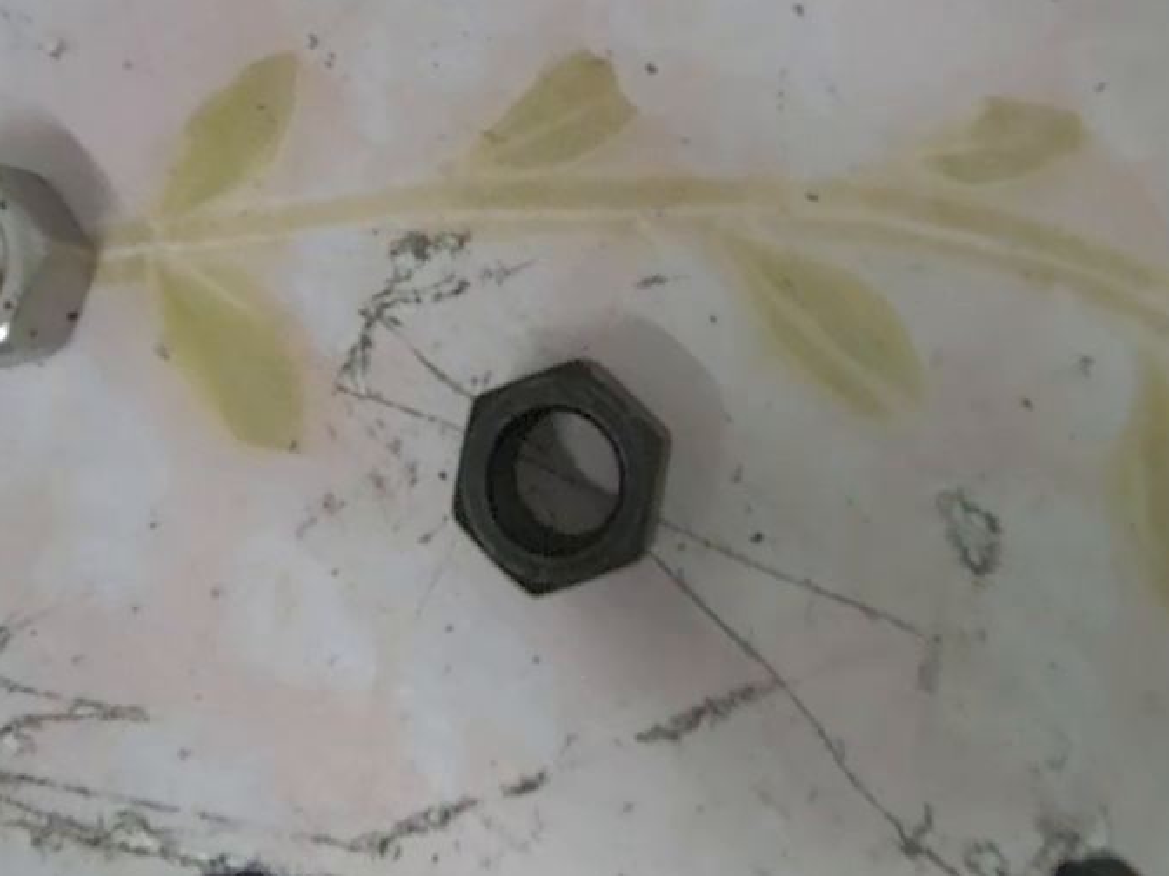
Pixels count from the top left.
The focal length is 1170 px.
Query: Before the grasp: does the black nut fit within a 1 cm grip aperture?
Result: Nope.
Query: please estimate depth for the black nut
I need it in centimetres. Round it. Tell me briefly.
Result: Looks like 13 cm.
